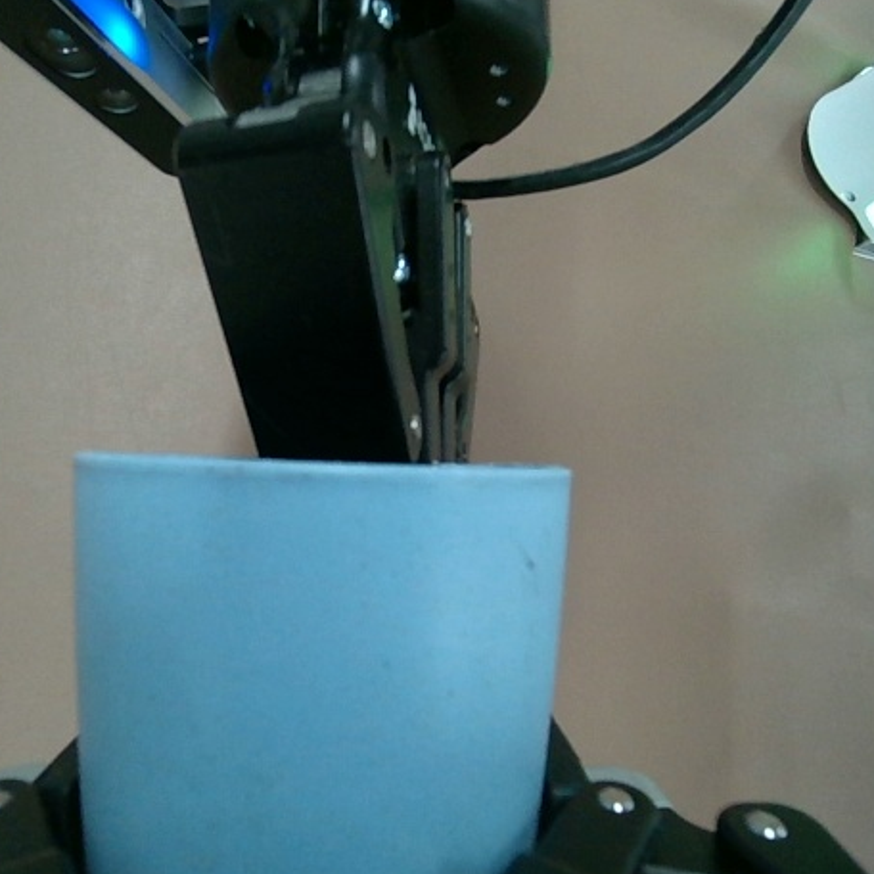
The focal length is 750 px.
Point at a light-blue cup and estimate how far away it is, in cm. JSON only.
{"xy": [317, 643], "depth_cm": 8.9}
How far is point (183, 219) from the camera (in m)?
0.51
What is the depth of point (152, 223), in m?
0.51
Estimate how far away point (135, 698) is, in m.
0.10
